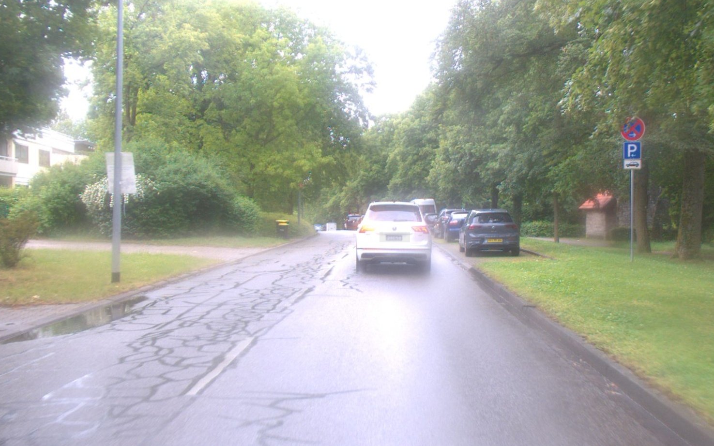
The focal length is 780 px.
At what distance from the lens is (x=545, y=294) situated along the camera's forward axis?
473 inches

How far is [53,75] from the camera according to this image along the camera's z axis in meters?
16.7

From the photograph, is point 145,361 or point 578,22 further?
point 578,22

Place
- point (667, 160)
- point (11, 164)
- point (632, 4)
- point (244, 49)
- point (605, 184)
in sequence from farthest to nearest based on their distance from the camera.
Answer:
1. point (11, 164)
2. point (244, 49)
3. point (605, 184)
4. point (667, 160)
5. point (632, 4)

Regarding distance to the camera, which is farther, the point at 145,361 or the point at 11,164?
the point at 11,164

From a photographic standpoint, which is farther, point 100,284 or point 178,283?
point 178,283

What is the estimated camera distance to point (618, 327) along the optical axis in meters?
8.70

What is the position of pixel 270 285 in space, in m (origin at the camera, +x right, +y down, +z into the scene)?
(-1.77, 1.23, 16.29)

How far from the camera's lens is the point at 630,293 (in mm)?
12832

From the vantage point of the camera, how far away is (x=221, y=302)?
13.7 m

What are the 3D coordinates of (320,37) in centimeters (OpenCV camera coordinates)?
(-252, -1211, 5344)

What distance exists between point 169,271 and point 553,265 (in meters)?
9.24

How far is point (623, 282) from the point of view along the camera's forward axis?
14.6 metres

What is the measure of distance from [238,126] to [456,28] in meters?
26.5

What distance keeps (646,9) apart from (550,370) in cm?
356

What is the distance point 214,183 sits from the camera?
119 ft

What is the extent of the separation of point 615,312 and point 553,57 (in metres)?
17.8

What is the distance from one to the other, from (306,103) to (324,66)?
2.27 metres

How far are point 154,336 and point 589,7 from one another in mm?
6814

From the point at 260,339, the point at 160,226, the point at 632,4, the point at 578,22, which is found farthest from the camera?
the point at 160,226

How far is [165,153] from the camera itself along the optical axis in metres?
33.3

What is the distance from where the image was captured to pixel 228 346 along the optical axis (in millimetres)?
8780

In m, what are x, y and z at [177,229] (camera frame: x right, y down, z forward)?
(-7.59, 0.23, 33.58)
